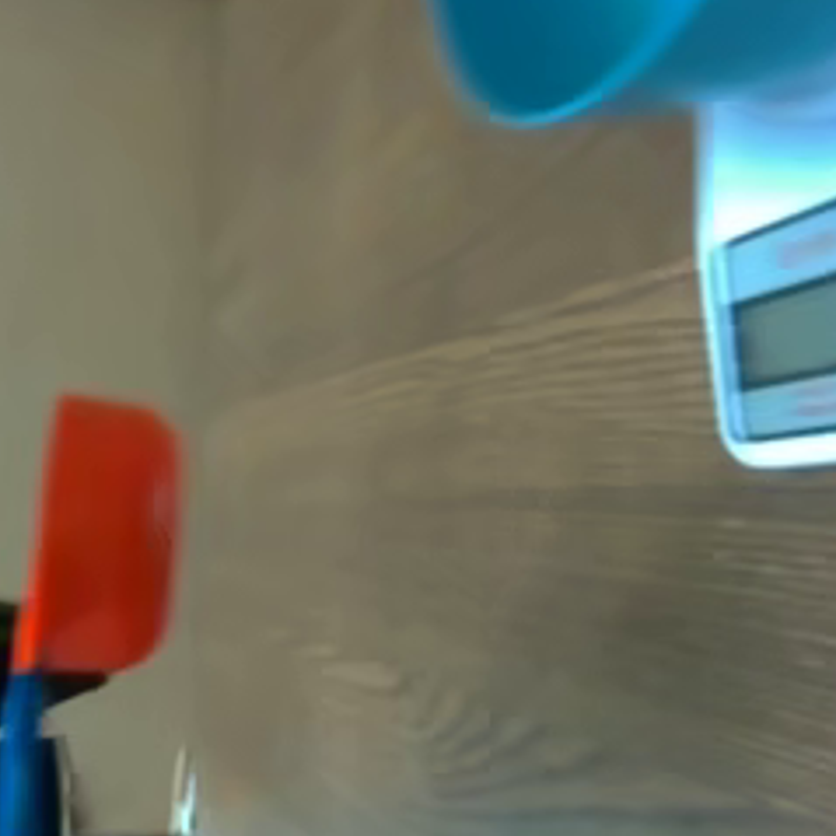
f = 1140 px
(1) Would swinging the camera left bring the orange-red scoop at (99, 599) closer to the middle of the image?
Solution: yes
(2) Which way should the gripper drift, left or right, to steer clear of the orange-red scoop at (99, 599)?
Solution: right
